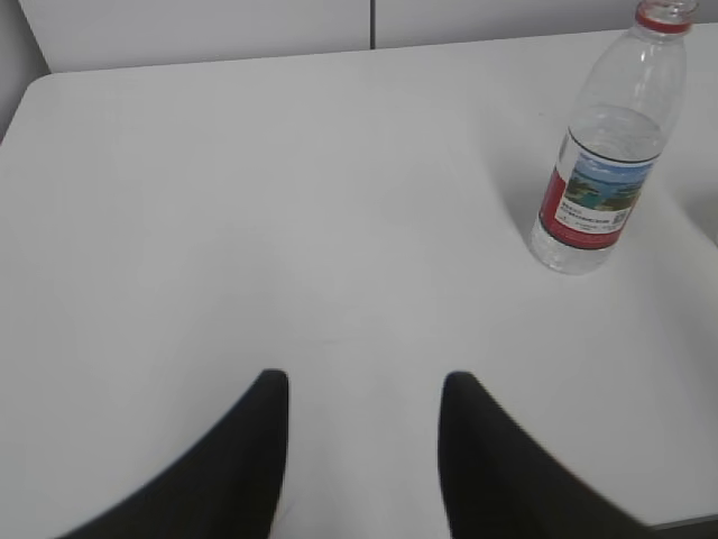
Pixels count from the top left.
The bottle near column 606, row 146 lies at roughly 35.8 cm from the camera.
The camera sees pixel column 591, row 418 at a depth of 36.4 cm.
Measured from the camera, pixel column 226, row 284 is 44.4 cm away.
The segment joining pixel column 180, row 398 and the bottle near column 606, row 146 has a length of 32.8 cm.
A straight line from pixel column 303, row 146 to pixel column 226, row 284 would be 18.6 cm long.
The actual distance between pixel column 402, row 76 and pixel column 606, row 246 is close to 33.2 cm.
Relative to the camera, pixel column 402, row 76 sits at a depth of 64.8 cm.
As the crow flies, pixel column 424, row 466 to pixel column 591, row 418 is 11.6 cm.
